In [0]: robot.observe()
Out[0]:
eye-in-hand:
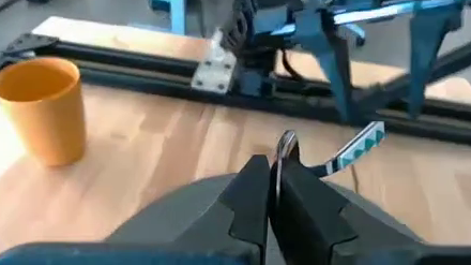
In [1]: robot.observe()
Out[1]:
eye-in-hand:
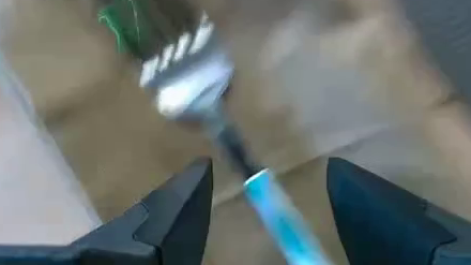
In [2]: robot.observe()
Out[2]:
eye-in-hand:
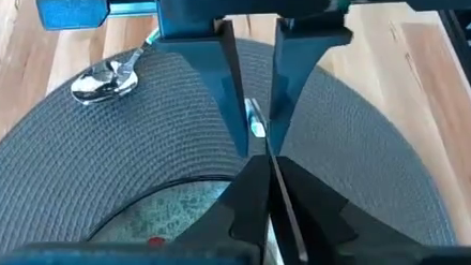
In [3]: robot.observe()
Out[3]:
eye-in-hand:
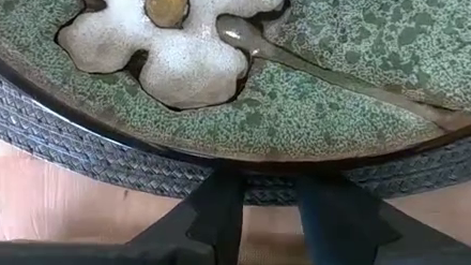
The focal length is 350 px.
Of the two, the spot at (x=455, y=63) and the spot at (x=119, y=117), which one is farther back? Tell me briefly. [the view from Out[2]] Probably the spot at (x=455, y=63).
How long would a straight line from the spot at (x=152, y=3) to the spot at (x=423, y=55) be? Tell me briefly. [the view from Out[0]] 93.3 inches
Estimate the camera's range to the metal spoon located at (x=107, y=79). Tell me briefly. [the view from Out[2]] The depth is 12.0 inches.
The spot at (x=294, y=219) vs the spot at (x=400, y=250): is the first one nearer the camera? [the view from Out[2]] no
